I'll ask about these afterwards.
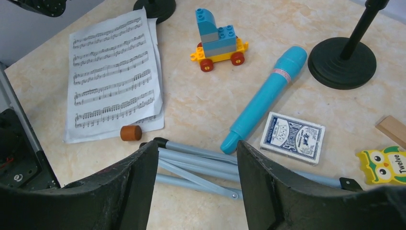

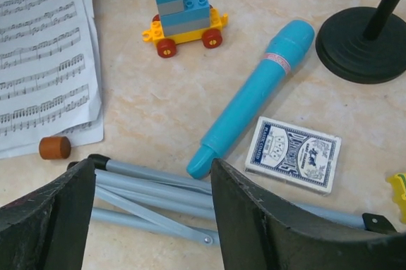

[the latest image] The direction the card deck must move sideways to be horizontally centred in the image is left.
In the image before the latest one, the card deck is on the right.
